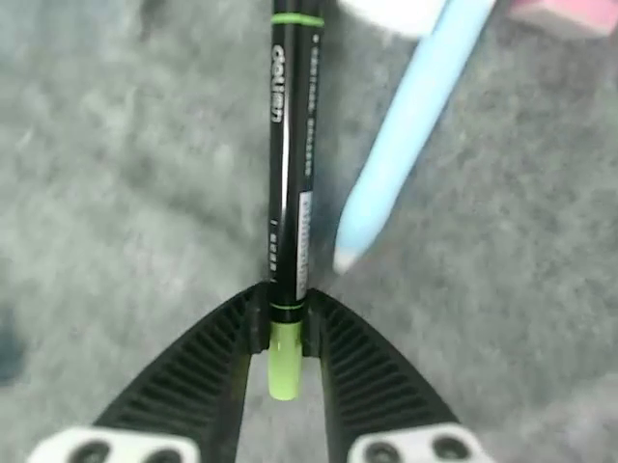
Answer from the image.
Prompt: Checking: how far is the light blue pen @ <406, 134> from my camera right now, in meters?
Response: Its depth is about 0.102 meters.

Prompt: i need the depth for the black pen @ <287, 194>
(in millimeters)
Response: 101 millimeters.

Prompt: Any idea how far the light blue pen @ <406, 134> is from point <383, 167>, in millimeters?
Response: ~9 millimeters

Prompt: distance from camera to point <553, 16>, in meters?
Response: 0.089 meters from the camera.

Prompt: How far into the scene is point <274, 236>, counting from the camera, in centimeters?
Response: I'd estimate 10.7 centimeters.

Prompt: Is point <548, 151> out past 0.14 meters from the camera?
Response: no

